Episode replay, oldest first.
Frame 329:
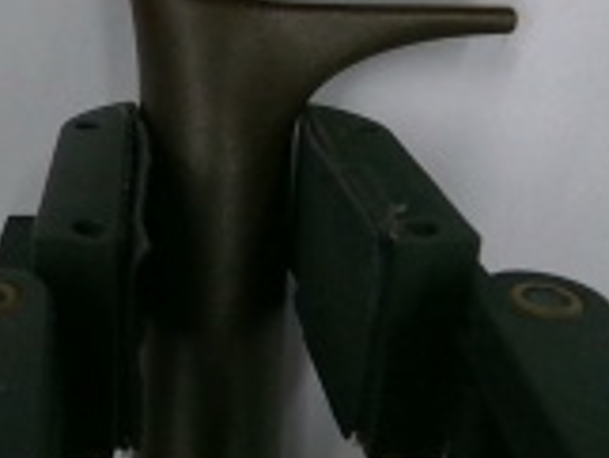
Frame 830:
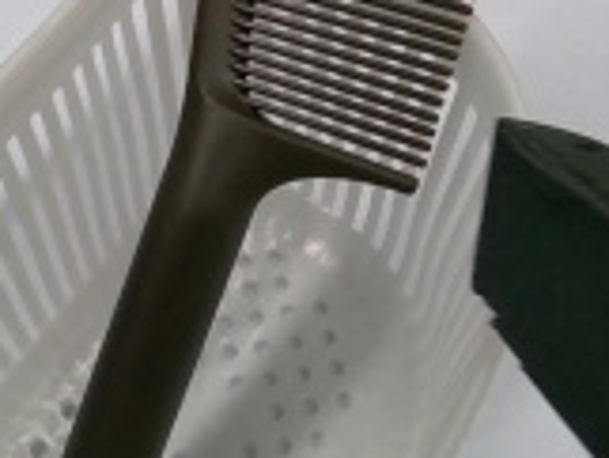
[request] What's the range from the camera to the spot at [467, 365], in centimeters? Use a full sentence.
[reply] The z-distance from the camera to the spot at [467, 365] is 20.8 centimetres.
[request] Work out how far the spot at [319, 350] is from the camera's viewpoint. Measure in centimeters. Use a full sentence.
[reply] The camera sees the spot at [319, 350] at a depth of 20.6 centimetres.
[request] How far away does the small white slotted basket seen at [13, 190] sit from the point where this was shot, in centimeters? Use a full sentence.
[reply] Along the camera's viewing axis, the small white slotted basket seen at [13, 190] is 15.7 centimetres out.
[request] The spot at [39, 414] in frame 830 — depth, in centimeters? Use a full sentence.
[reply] Relative to the camera, the spot at [39, 414] in frame 830 sits at a depth of 19.1 centimetres.
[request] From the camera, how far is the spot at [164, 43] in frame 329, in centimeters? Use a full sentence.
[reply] Measured from the camera, the spot at [164, 43] in frame 329 is 8.9 centimetres away.
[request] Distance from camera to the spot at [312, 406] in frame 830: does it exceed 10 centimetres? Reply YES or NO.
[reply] YES
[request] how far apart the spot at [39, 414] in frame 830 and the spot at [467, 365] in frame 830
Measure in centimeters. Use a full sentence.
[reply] The real-world distance between the spot at [39, 414] in frame 830 and the spot at [467, 365] in frame 830 is approximately 10.3 centimetres.
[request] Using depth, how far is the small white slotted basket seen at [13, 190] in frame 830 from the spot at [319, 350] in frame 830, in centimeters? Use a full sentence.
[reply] The distance of the small white slotted basket seen at [13, 190] in frame 830 from the spot at [319, 350] in frame 830 is about 8.6 centimetres.
